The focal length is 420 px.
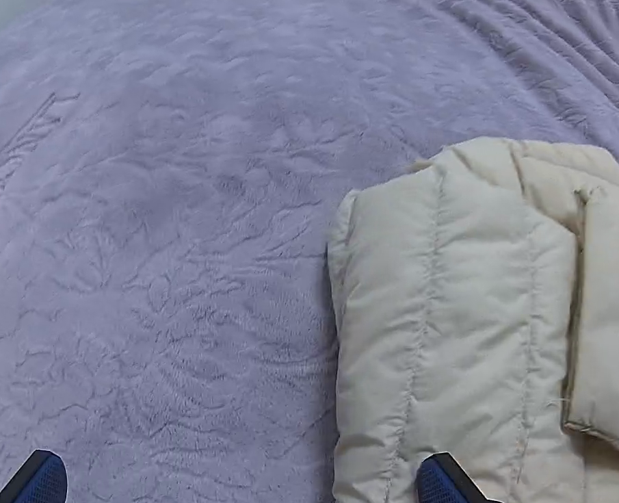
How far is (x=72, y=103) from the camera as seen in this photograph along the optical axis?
26.8cm

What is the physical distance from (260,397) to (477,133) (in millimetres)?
228

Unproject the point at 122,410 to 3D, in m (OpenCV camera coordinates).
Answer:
(-0.071, 0.059, 0.141)

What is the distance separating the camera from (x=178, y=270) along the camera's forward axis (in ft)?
0.593

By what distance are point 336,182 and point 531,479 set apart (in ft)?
0.542

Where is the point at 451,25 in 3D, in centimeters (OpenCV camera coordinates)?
(16.6, -25.8, 40.9)

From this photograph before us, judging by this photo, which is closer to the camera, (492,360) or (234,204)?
(492,360)

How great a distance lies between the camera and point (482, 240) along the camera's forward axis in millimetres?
151

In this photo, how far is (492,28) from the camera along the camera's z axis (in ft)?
1.347

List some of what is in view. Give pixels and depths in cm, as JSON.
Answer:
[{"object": "cream quilted puffer jacket", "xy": [462, 345], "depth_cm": 13.7}, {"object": "soft lilac plush blanket", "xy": [113, 249], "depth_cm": 18.6}]

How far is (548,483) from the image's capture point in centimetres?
11.5

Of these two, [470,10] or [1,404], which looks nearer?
[1,404]

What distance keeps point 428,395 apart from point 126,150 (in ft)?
0.680

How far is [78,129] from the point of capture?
24.7 cm

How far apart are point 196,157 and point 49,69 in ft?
0.735

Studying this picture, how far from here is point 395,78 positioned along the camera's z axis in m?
0.308

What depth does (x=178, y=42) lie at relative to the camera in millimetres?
328

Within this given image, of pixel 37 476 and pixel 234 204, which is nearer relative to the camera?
pixel 37 476
